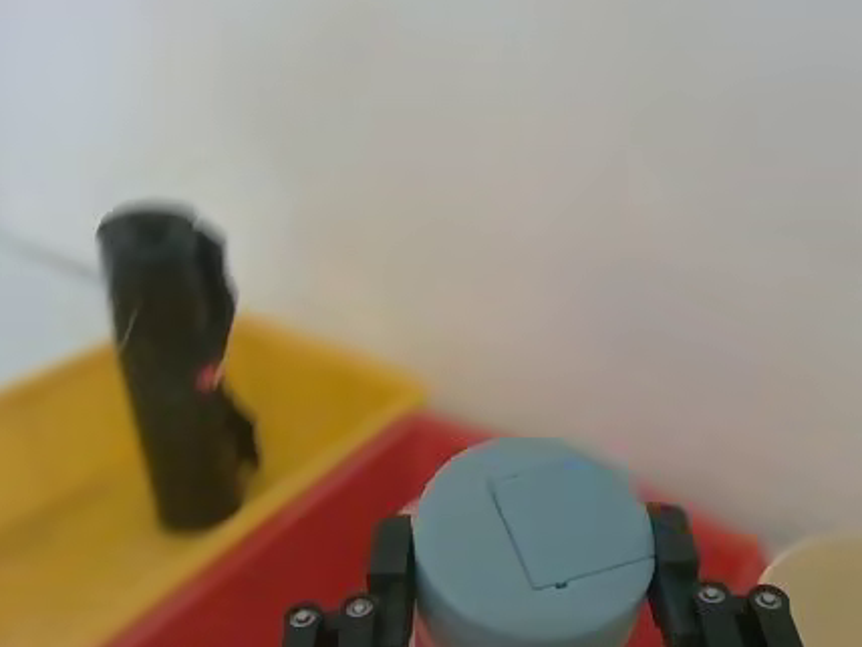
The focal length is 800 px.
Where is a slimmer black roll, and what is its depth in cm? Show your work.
Location: (162, 256)
Edges: (124, 374), (222, 357)
Span in the image = √((222 − 124)² + (374 − 357)²) = 99 px
Real span ≈ 4.3 cm
Distance from the camera = focal length × real span / span in the image = 800 × 4.3 / 99 = 34.7 cm
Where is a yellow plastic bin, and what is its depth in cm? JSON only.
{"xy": [13, 545], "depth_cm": 38.8}
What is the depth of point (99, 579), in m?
0.37
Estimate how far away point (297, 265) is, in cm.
51.8
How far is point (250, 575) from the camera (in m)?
0.30
